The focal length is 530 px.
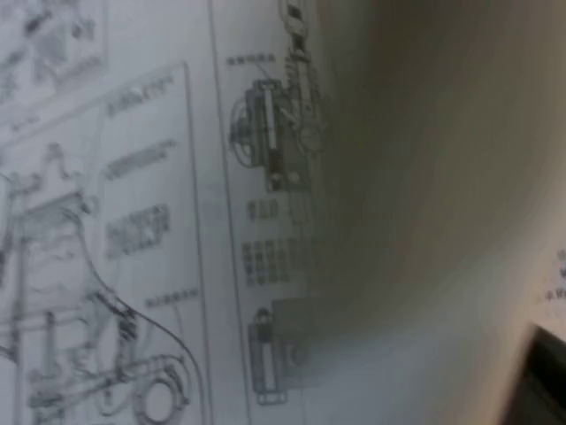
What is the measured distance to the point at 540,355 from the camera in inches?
3.62

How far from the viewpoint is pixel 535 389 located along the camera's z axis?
0.082 metres

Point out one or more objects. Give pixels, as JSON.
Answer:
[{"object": "lifted page", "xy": [424, 177]}, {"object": "drawings", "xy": [133, 221]}]

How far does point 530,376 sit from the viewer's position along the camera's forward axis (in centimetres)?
8.7

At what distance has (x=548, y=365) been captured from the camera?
8.9 cm

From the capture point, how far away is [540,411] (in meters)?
0.075

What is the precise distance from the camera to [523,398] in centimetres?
7.9
